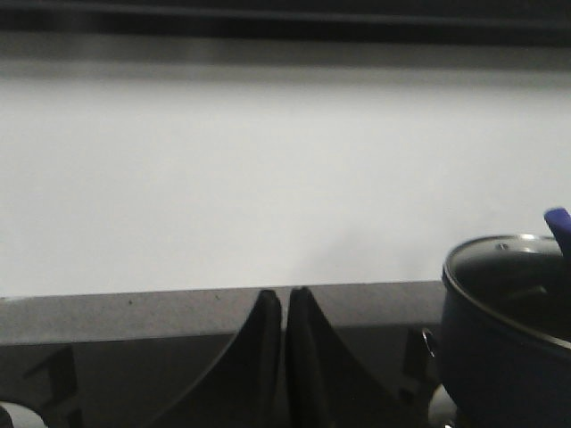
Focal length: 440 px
The distance from the camera to the spot at pixel (x=55, y=279) is 20.9 inches.
The camera sees the spot at pixel (x=435, y=270) at a depth of 23.2 inches.
Ranking the spot at pixel (x=231, y=13) and the spot at pixel (x=401, y=111) by depth, the farther comes out as the spot at pixel (x=401, y=111).
The vector from the spot at pixel (x=55, y=279) to the spot at pixel (x=397, y=55) has a length of 18.7 inches.
The spot at pixel (x=112, y=294) is at a depth of 21.4 inches.
